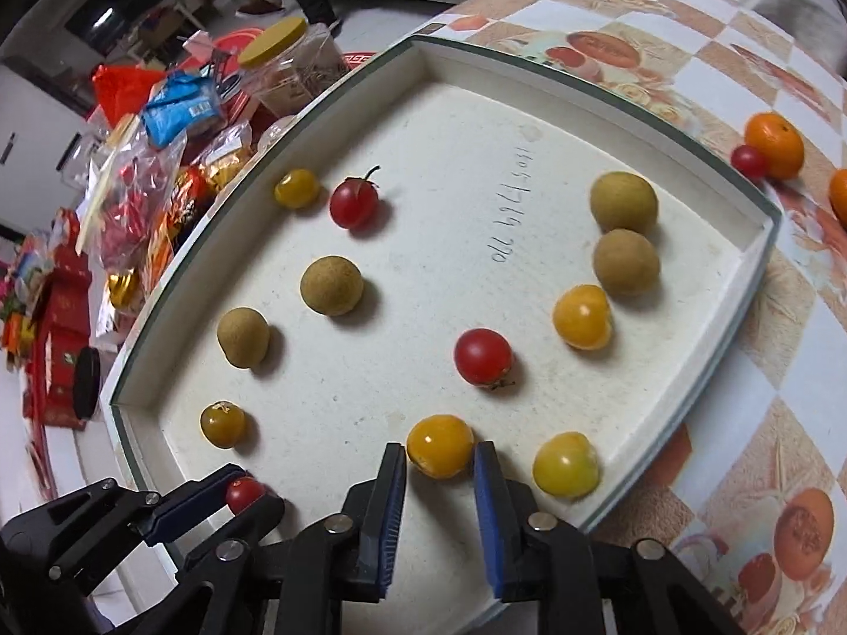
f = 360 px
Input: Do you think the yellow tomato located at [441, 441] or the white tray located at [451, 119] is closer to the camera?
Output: The yellow tomato.
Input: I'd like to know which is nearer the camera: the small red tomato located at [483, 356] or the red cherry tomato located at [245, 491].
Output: The small red tomato.
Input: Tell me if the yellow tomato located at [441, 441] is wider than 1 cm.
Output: Yes.
